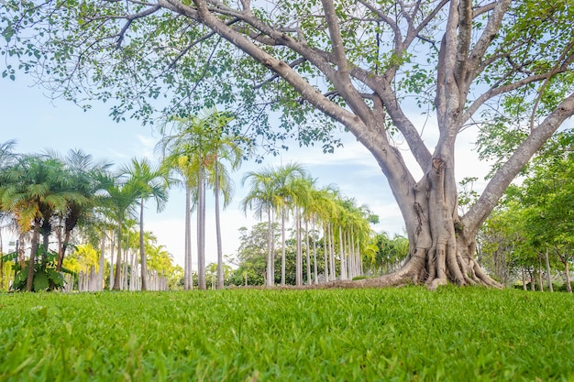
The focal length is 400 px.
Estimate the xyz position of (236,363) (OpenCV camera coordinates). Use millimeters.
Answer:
(-246, 833, 1921)

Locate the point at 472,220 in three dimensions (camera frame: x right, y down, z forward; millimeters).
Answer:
(4206, 665, 9008)

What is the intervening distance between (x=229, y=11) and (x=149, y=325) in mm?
8707

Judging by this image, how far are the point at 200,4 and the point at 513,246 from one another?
29973 mm

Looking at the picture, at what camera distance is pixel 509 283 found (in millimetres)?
43219

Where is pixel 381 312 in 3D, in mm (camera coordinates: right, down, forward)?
(926, 1190, 3881)

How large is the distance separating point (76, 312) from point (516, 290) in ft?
27.4

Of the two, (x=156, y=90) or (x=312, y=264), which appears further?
(x=312, y=264)

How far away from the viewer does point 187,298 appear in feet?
20.9

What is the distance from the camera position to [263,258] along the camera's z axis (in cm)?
6081

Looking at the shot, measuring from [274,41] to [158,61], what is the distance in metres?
4.15

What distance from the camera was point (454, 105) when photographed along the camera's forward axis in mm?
8664

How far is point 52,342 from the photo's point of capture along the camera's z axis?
7.76 feet

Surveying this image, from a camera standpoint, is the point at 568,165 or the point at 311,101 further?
the point at 568,165

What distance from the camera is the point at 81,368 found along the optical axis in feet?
5.50

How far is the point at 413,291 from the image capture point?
6.53m

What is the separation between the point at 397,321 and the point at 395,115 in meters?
7.40

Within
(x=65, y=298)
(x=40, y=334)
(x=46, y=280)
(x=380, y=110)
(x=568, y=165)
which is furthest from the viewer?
(x=46, y=280)

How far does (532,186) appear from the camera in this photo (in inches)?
703

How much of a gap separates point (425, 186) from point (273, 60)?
14.6ft

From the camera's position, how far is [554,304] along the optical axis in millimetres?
5367

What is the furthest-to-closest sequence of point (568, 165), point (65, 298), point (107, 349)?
point (568, 165) > point (65, 298) > point (107, 349)
